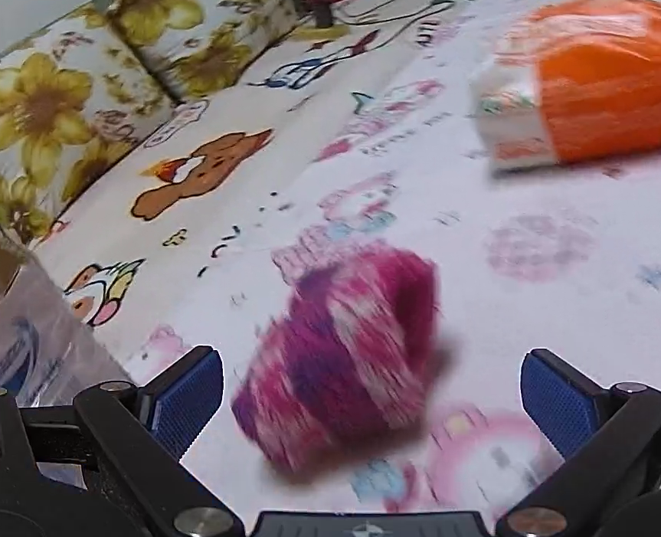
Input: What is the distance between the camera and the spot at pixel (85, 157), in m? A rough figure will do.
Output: Maybe 0.94m.
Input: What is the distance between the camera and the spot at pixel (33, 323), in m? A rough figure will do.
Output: Maybe 0.18m.
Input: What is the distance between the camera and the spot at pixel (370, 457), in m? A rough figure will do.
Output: Maybe 0.19m.
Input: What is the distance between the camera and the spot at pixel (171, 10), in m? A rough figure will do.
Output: Maybe 1.14m.
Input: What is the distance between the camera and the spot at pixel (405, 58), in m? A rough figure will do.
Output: Maybe 0.87m.
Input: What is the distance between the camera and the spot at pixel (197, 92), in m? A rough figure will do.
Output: Maybe 1.19m.
